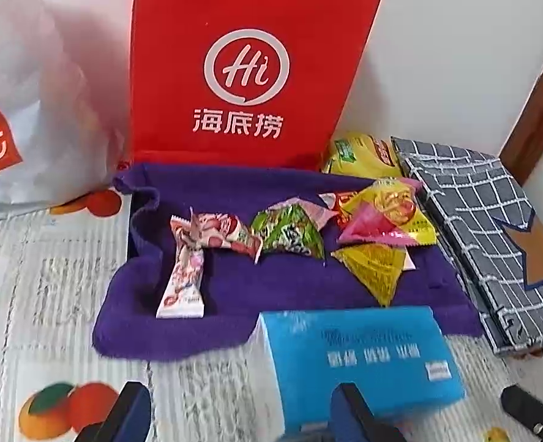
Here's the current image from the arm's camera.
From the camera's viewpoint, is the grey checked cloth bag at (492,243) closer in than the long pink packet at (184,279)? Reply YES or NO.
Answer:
NO
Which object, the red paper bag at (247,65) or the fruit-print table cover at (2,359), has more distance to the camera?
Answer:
red paper bag
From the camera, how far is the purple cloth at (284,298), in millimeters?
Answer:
339
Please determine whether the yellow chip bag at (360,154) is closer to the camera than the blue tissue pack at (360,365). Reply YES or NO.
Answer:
NO
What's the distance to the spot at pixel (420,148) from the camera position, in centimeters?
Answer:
54.3
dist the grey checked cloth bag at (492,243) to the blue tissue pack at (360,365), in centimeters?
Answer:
35.5
